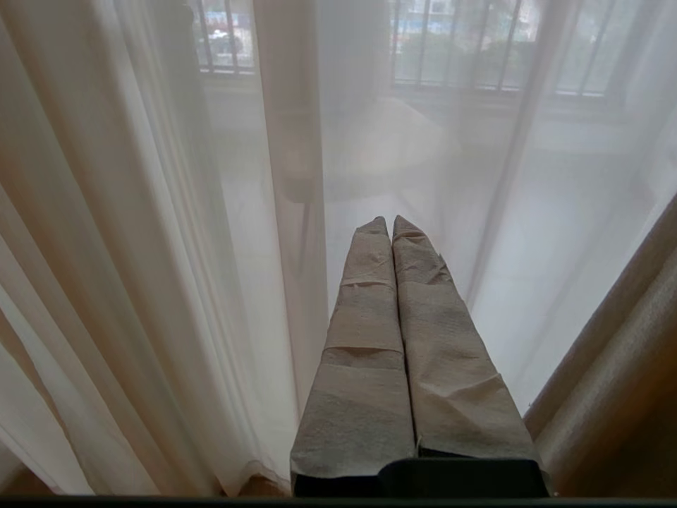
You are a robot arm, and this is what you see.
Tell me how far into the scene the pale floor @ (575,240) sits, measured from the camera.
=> 43.9 centimeters
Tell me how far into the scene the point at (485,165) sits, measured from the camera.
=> 41.3 centimeters
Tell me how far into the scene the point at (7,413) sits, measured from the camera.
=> 59.2 centimeters
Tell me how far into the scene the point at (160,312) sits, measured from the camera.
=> 50.7 centimeters
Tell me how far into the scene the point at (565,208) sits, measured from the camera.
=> 42.3 centimeters
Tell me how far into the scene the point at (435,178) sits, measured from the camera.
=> 42.8 centimeters
